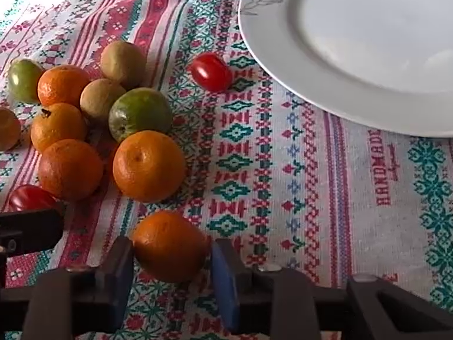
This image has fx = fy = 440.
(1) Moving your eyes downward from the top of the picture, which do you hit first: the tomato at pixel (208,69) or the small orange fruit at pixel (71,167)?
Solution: the tomato
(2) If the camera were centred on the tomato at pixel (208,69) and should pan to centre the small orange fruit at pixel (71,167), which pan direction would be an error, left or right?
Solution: right
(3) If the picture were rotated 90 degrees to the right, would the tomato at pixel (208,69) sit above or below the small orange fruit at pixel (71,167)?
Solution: below
